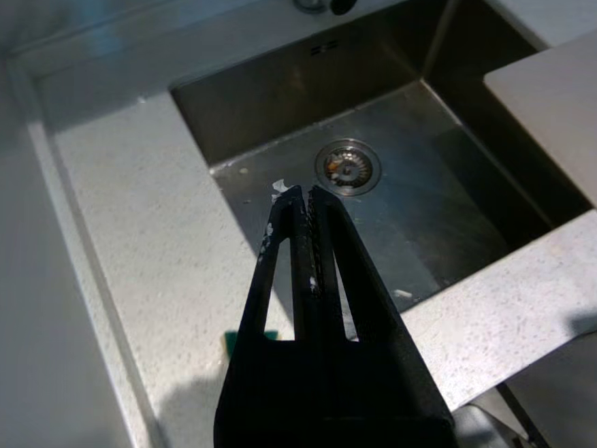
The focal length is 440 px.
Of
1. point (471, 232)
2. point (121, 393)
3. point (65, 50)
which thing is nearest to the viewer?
point (121, 393)

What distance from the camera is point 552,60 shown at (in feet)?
2.054

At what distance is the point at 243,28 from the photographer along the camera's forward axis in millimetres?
608

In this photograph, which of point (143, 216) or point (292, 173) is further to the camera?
point (292, 173)

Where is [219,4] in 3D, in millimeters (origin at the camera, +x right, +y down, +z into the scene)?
(-110, -306, 606)

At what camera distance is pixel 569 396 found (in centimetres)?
84.7

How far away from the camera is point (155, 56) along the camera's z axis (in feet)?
1.852

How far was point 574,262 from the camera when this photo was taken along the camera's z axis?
0.502 meters

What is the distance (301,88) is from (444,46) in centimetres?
26.5

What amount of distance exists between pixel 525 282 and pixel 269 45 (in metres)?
0.430

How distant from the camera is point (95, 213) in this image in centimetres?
43.7

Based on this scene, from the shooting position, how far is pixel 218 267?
0.430 metres

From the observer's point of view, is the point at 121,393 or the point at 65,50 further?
the point at 65,50

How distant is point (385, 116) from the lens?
817mm

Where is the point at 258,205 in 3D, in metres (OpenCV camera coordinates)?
(-0.068, -0.032, 0.737)

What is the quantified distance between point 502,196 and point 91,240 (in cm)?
63.6

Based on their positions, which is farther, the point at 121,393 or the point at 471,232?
the point at 471,232

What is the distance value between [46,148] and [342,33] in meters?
0.432

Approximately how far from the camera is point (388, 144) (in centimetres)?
79.6

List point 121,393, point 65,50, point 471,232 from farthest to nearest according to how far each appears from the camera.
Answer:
point 471,232, point 65,50, point 121,393

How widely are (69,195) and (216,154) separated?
1.016 ft

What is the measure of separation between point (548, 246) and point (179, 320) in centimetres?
40.6

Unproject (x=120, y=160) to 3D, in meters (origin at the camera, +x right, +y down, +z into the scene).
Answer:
(-0.196, -0.070, 0.475)
